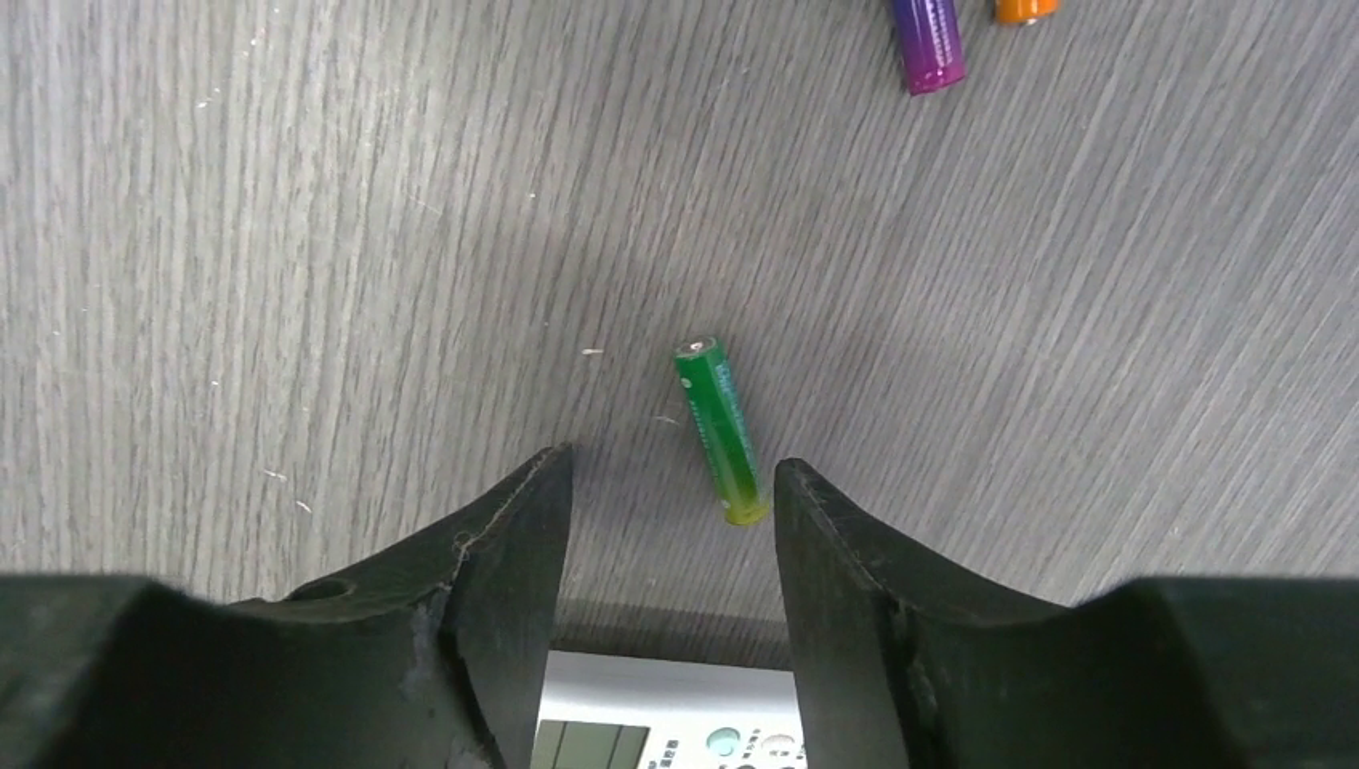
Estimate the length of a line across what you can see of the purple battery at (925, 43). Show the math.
True span: about 1.0 cm
Endpoints: (901, 48), (959, 38)
Span in the image = sqrt((959 - 901)^2 + (48 - 38)^2) = 59 px
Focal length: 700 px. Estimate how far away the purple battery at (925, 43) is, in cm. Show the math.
Depth = focal length * true span / span in the image = 700 * 1.0 / 59 = 11.9 cm
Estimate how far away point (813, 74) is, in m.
0.129
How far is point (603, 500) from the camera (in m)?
0.158
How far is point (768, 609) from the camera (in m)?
0.178
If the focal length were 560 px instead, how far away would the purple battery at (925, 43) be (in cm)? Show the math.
Depth = focal length * true span / span in the image = 560 * 1.0 / 59 = 9.5 cm
